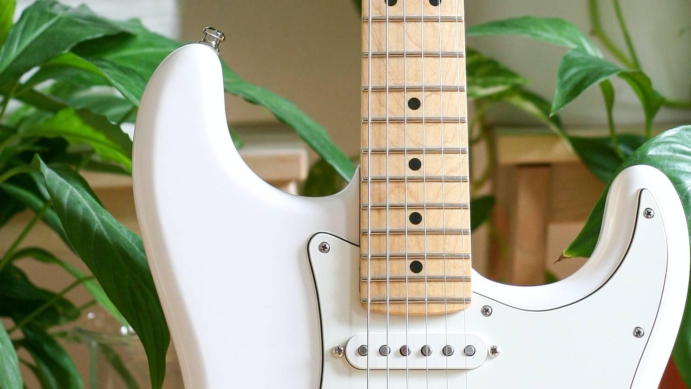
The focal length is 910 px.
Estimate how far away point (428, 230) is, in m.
0.473
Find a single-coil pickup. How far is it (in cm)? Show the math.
Pixel: (415, 352)
Edges: (346, 352), (485, 352)
Span in pixels = 485 - 346 = 139 px
Physical span ≈ 7.1 cm
Depth = focal length * physical span / span in pixels = 910 * 7.1 / 139 = 46.5 cm
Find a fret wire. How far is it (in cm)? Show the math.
Pixel: (419, 278)
Edges: (360, 279), (469, 277)
Span in pixels = sqrt((469 - 360)^2 + (279 - 277)^2) = 109 px
Physical span ≈ 5.6 cm
Depth = focal length * physical span / span in pixels = 910 * 5.6 / 109 = 46.8 cm
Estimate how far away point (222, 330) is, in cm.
45.1
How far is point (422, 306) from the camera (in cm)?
46.7
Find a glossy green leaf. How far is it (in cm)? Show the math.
Pixel: (157, 47)
Edges: (84, 44), (355, 167)
Span in pixels = sqrt((355 - 84)^2 + (167 - 44)^2) = 298 px
Physical span ≈ 18.7 cm
Depth = focal length * physical span / span in pixels = 910 * 18.7 / 298 = 57.1 cm
